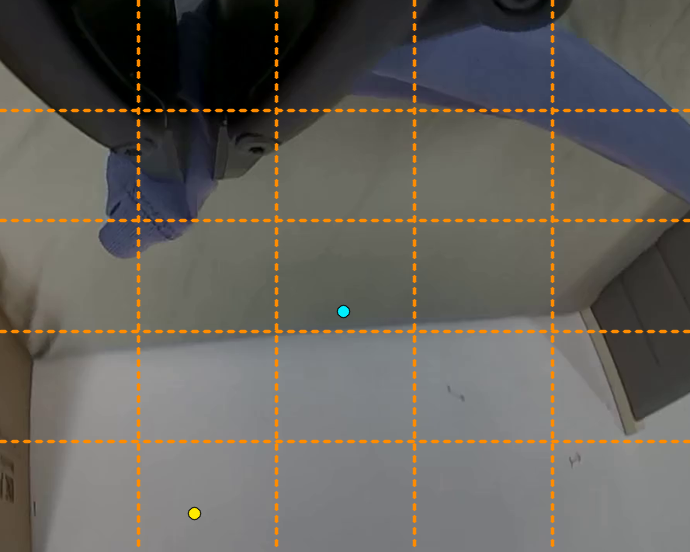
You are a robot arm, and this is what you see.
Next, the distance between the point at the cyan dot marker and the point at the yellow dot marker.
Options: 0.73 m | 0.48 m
0.48 m
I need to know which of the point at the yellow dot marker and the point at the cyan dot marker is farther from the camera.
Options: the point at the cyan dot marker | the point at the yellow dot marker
the point at the cyan dot marker
